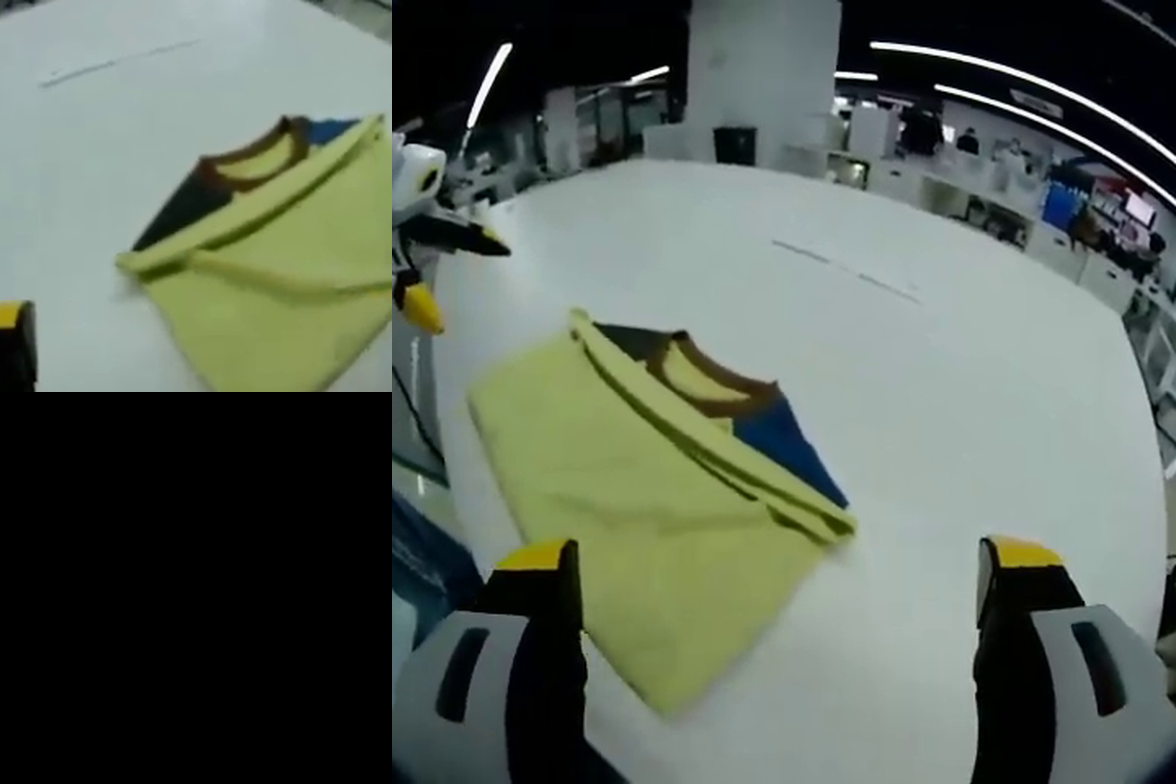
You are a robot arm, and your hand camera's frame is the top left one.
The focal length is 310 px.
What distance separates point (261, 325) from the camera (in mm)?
212

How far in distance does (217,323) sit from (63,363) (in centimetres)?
12.2

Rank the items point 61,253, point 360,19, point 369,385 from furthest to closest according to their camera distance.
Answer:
point 360,19 > point 61,253 > point 369,385

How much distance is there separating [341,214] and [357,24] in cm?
344.0

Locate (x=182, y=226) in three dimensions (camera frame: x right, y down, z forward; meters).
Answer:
(-0.012, 0.026, 0.273)

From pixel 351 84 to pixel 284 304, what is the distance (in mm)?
388

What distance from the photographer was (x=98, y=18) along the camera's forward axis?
2.030 ft

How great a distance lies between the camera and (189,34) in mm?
538

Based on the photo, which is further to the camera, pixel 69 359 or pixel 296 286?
pixel 296 286

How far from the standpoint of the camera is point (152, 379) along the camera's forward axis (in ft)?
0.630

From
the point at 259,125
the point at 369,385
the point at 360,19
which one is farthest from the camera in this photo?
the point at 360,19

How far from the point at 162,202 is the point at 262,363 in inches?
6.60

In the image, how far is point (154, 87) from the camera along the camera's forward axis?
41.7cm

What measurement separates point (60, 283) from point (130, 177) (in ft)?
0.418

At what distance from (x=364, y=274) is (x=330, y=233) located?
0.165 feet

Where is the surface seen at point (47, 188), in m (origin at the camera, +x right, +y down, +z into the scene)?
(-0.157, -0.007, 0.302)

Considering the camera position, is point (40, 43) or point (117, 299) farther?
point (40, 43)

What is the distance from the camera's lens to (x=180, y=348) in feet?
0.676

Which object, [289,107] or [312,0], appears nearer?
[289,107]

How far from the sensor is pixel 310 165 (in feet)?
0.986

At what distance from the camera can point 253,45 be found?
50.9 cm

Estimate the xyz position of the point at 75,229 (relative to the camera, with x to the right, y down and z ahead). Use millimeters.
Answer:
(-111, 31, 271)

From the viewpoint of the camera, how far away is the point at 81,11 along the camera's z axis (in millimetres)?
669
